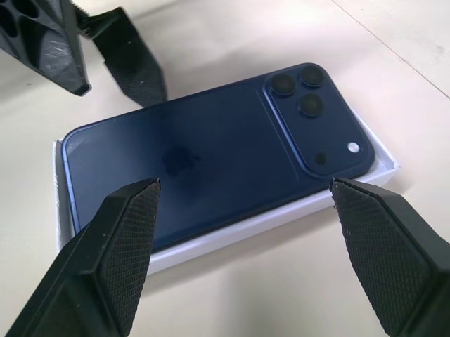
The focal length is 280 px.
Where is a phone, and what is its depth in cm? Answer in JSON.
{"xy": [277, 126], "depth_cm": 15.6}
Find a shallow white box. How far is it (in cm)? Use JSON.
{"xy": [384, 166], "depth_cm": 15.5}
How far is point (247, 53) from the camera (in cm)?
22.7
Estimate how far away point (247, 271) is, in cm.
13.9
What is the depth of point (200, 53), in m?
0.232
